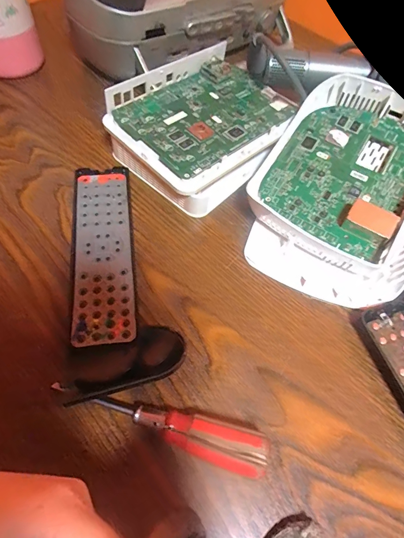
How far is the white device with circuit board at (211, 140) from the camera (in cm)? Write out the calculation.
Opposite edges: (109, 87), (230, 195)
Physical span across the line of sight ≈ 15.5 cm
Span in pixels = √((230 - 109)² + (195 - 87)²) = 162 px
Focal length ≈ 340 px
Distance = focal length × physical span / span in pixels = 340 × 15.5 / 162 = 32.5 cm
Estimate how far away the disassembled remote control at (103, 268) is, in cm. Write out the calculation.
Opposite edges: (105, 170), (105, 344)
Physical span across the line of sight ≈ 14.1 cm
Span in pixels = 344 - 170 = 174 px
Distance = focal length × physical span / span in pixels = 340 × 14.1 / 174 = 27.6 cm
